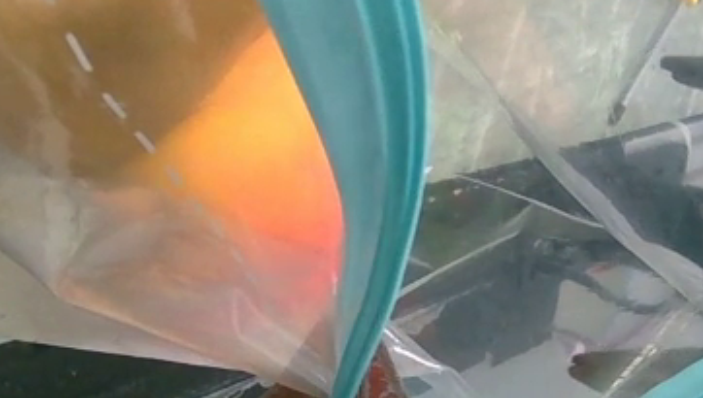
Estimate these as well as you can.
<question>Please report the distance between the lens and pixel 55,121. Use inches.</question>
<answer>Somewhere near 9.5 in.</answer>
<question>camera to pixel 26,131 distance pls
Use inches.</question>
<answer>9.5 in or so.</answer>
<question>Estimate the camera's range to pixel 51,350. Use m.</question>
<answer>The camera is 0.311 m from pixel 51,350.</answer>
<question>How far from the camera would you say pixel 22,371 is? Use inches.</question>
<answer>It's 12.0 in away.</answer>
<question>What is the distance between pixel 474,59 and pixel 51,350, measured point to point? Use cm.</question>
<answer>Around 25.1 cm, point to point.</answer>
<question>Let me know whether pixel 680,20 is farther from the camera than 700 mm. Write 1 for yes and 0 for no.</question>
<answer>0</answer>
